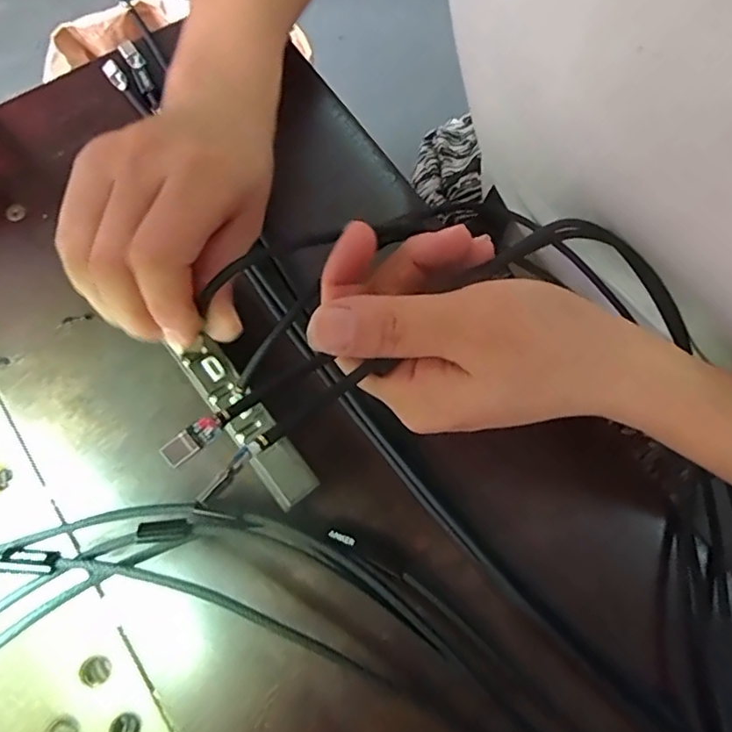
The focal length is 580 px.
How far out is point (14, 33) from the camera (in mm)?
1434

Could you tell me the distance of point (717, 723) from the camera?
0.806 ft

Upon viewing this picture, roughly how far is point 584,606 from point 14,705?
0.242m

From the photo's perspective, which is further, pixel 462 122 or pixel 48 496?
pixel 462 122

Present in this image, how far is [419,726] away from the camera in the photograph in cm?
24.9

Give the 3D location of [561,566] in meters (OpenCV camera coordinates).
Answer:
(0.090, 0.091, 0.271)

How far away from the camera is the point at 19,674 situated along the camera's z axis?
261 millimetres

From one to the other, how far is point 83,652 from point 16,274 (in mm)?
183

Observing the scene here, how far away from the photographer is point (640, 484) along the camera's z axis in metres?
0.277

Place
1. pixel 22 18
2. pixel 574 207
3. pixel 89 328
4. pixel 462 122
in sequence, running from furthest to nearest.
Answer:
pixel 22 18
pixel 462 122
pixel 89 328
pixel 574 207

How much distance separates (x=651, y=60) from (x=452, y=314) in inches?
4.04

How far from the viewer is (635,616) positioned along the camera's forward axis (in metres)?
0.263

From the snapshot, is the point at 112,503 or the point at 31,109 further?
the point at 31,109

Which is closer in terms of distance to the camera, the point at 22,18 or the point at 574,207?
the point at 574,207

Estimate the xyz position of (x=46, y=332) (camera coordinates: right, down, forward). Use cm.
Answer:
(-15.5, -1.8, 29.6)

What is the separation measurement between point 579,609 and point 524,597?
0.085ft

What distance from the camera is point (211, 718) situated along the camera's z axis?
25.5cm

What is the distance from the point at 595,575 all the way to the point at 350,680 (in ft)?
0.386

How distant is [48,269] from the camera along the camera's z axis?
1.002ft

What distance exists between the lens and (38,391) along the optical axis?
0.951 feet

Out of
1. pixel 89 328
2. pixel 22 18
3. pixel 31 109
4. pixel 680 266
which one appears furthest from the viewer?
pixel 22 18

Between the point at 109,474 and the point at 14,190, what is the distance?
0.537 ft

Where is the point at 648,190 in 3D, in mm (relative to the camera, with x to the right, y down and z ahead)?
(110, -68, 216)
